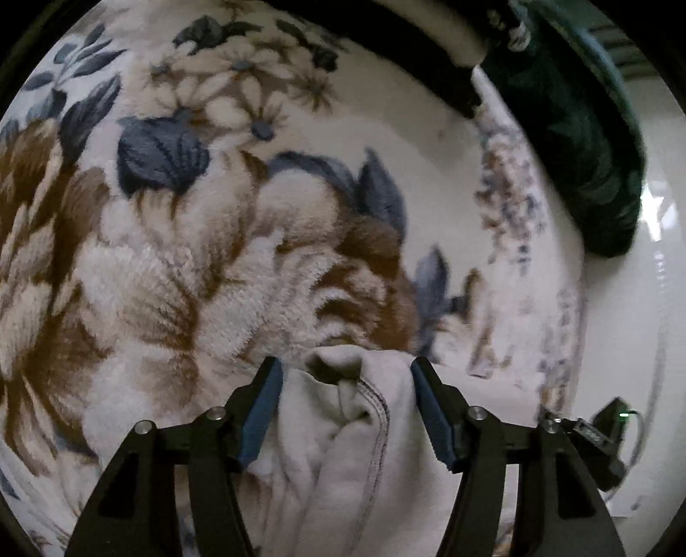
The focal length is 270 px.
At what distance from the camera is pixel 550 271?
0.299 metres

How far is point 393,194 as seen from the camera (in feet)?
0.477

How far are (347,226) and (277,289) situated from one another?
0.046 metres

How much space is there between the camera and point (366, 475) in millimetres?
86

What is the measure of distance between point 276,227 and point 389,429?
9.7 centimetres

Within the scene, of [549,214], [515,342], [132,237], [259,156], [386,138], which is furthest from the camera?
[549,214]

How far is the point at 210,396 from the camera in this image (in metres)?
0.088

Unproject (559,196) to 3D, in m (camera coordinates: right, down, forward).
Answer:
(0.422, -0.166, 0.370)

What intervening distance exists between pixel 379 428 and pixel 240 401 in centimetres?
5.6

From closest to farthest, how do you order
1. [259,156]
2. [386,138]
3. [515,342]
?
[259,156], [386,138], [515,342]

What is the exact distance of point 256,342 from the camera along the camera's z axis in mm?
101

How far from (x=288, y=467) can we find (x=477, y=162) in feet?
0.873

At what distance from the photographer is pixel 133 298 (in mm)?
73

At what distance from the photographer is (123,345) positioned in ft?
0.228

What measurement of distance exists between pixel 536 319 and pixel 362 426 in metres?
0.282

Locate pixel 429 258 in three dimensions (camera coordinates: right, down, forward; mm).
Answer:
(53, -13, 157)

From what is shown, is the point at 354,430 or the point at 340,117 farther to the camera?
the point at 340,117

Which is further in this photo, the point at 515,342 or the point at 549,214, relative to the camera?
the point at 549,214

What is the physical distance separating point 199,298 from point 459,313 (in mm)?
158

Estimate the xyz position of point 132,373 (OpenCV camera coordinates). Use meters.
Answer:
(-0.079, 0.034, 0.070)

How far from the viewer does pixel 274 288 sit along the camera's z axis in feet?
0.347

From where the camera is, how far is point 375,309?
0.133 meters

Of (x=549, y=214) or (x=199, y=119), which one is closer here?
(x=199, y=119)
